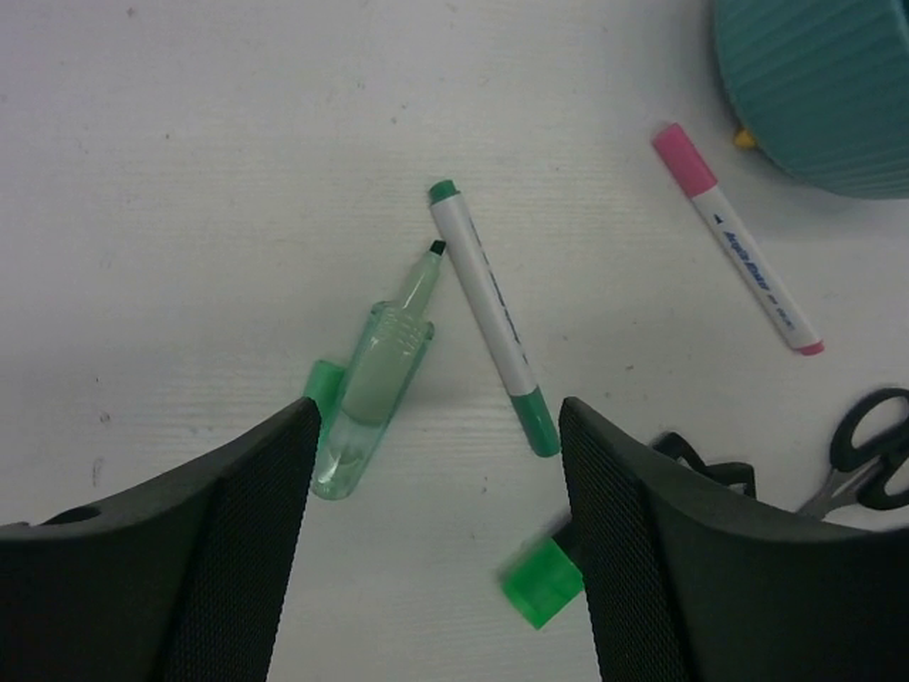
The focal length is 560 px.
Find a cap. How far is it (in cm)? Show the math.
Location: (544, 581)
Edge pixels: (514, 607), (568, 559)
Size in the image = √((568 - 514)² + (607 - 559)²) = 72 px
Actual size ≈ 3.1 cm
Distance from the camera = focal length × actual size / size in the image = 560 × 3.1 / 72 = 24.1 cm
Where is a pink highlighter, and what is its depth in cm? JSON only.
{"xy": [689, 169], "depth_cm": 23.0}
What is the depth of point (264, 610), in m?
0.107
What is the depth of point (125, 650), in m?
0.065
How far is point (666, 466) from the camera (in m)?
0.098
